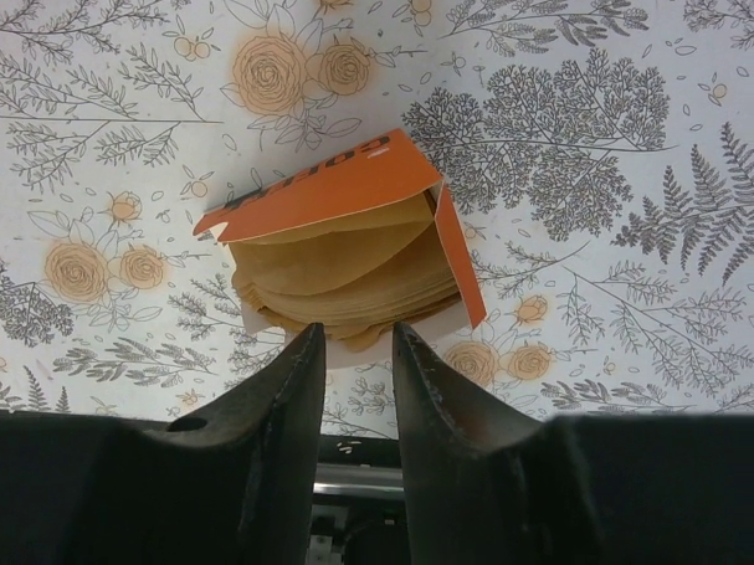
Which way is the orange cardboard box at 385,170 from the fingertips, left or right, and how far?
=> In the left-right direction, the orange cardboard box at 385,170 is displaced from the claw by 11 mm to the right.
Would the gripper still be short of the orange cardboard box at 385,170 after advancing 30 mm in the direction it points? Answer yes or no.
=> Yes
